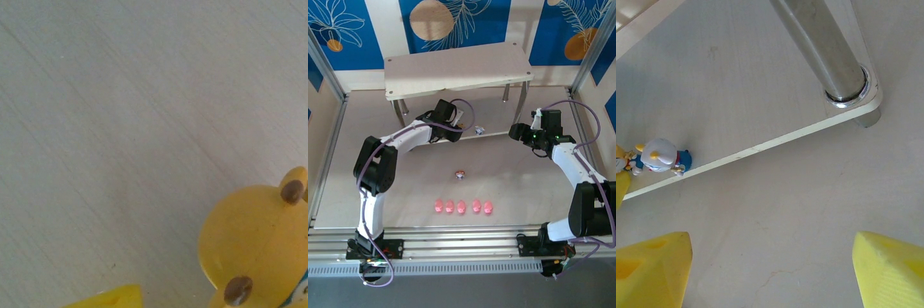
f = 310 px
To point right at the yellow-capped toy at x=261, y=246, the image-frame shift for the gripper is up.
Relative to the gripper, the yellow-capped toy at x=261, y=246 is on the right.
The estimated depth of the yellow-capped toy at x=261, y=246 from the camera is 6.0 centimetres.
